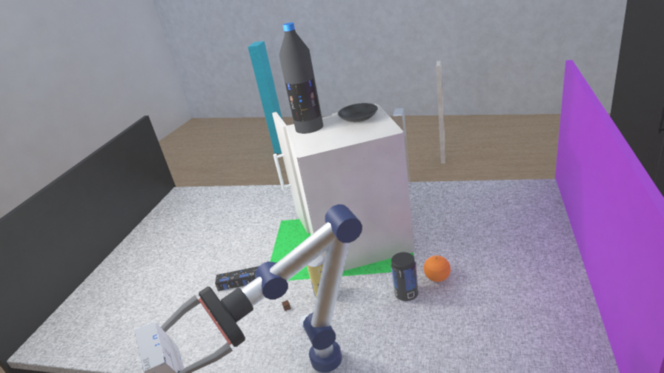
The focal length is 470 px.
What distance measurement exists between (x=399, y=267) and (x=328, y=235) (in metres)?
0.327

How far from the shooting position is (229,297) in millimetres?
1041

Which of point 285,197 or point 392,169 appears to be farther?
point 285,197

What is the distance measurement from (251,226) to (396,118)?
142.4 centimetres

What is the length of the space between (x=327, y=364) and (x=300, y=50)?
0.825 meters

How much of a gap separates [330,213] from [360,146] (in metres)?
0.319

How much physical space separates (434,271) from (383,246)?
0.196m

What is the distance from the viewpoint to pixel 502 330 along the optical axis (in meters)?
1.182

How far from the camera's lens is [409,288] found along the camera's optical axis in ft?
4.230

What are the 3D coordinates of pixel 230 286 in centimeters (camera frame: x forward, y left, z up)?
(148.4, 32.2, -31.8)

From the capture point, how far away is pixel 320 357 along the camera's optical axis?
3.790 ft

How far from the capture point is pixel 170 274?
63.20 inches

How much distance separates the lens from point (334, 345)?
1184mm

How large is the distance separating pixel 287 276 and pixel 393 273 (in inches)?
13.87

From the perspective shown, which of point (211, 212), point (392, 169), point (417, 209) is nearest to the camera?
point (392, 169)

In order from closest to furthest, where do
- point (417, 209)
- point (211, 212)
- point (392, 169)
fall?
point (392, 169) → point (417, 209) → point (211, 212)

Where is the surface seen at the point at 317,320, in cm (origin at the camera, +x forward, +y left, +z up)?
(110.1, 3.4, -31.8)

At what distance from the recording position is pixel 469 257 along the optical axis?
4.705ft

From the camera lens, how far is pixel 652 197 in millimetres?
837

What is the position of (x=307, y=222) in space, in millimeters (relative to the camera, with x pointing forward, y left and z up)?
(1657, 88, -128)

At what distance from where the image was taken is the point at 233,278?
1477 millimetres

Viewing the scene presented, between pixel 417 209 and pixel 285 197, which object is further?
pixel 285 197
